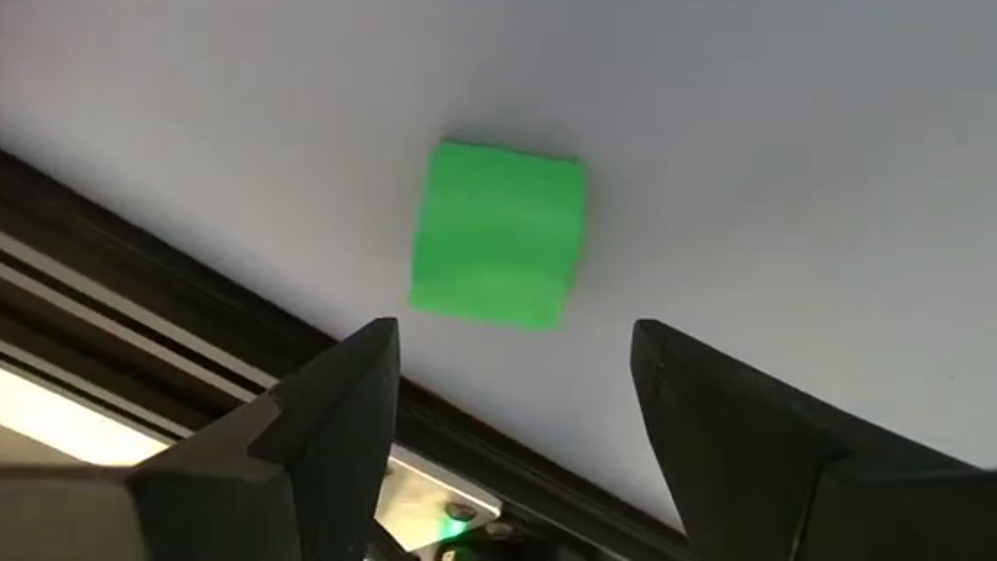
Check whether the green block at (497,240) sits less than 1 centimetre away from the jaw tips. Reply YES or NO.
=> NO.
